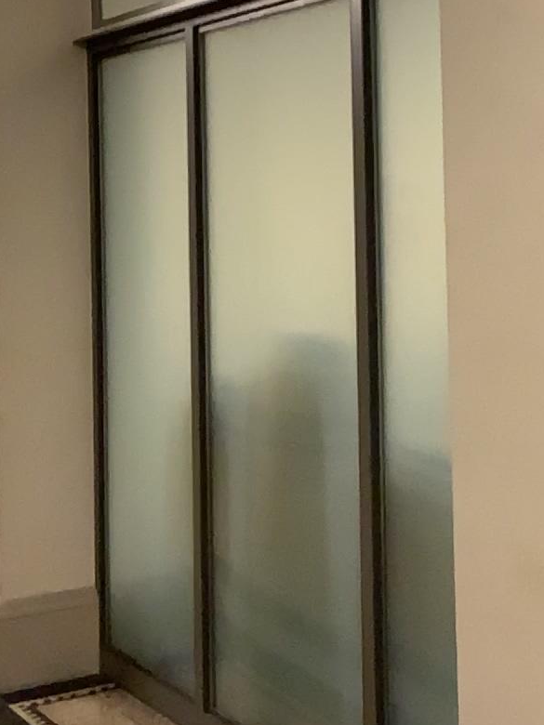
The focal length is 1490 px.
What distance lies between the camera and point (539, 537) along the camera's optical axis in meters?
2.53

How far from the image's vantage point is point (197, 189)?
441cm

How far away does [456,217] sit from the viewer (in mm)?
2669

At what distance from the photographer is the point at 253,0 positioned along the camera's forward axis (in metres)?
4.10

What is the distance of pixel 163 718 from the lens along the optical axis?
4.76 metres

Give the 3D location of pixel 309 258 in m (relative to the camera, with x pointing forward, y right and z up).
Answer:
(3.94, 0.10, 0.27)

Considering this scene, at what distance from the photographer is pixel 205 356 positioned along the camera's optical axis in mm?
4496

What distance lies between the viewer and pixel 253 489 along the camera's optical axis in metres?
4.36

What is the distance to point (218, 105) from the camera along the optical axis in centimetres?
436

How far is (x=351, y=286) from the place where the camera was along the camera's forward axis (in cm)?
366

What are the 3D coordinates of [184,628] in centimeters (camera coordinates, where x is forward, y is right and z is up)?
(489, -27, -83)
